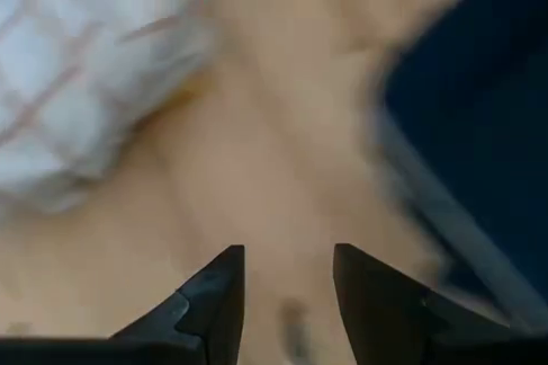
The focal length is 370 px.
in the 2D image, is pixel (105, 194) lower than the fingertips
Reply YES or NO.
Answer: NO
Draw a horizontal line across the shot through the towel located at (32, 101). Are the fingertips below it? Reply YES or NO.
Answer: YES
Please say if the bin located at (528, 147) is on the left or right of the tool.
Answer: Right
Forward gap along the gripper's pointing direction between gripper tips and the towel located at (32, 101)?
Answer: 0.168 meters
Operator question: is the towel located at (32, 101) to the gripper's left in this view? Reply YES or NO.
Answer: YES
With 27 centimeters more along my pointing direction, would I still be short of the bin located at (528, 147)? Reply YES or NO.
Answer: NO
